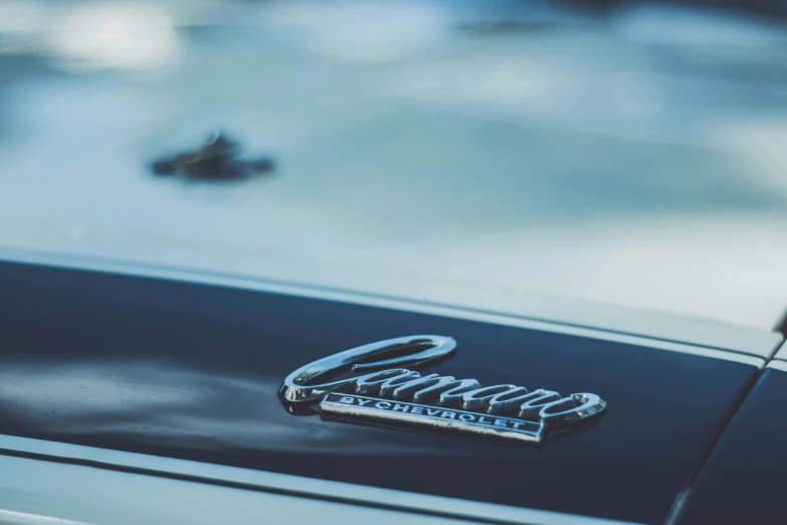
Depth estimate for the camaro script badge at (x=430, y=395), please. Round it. 65 cm.
